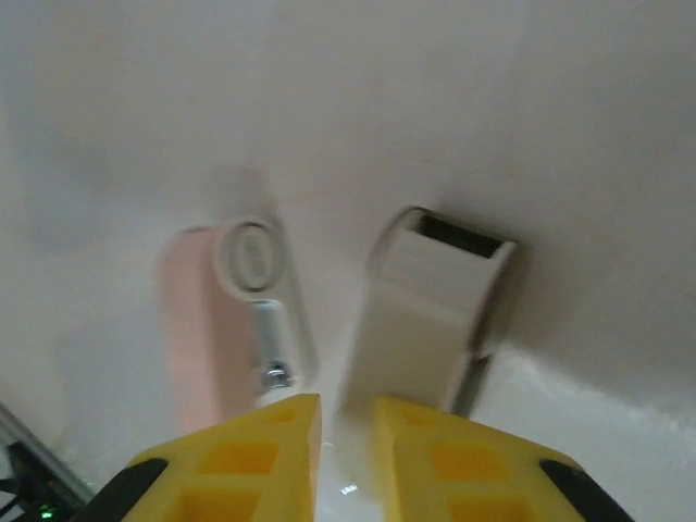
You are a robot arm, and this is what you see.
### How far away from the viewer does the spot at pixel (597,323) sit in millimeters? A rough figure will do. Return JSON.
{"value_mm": 92}

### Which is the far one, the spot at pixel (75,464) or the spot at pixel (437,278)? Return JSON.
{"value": "spot at pixel (75,464)"}

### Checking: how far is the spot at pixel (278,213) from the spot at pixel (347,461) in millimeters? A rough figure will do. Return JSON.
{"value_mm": 75}

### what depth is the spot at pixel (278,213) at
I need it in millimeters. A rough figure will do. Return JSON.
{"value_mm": 136}

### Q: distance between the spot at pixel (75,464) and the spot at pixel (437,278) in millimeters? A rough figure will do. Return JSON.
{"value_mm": 358}

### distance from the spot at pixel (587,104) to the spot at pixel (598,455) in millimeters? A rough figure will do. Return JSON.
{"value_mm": 79}

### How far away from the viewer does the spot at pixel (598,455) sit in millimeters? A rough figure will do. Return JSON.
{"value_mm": 100}

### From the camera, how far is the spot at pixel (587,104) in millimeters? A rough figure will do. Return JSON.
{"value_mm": 83}

